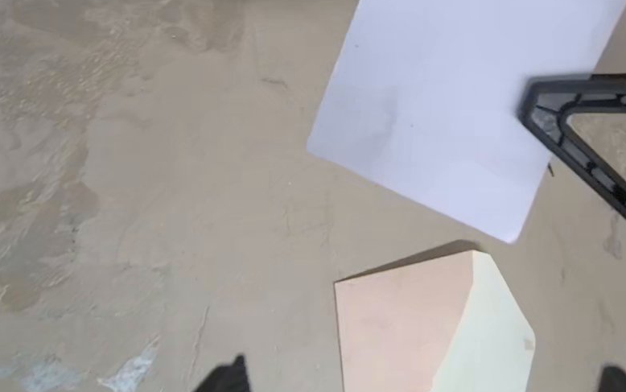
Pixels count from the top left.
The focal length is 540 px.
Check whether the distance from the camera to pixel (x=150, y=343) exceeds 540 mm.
No.

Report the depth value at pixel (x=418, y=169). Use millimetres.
193 mm.

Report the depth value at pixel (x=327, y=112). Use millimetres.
191 mm.

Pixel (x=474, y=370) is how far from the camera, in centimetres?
41.4 cm.

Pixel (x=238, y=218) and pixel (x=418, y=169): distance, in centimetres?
16.6 cm.

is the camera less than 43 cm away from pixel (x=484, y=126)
Yes.

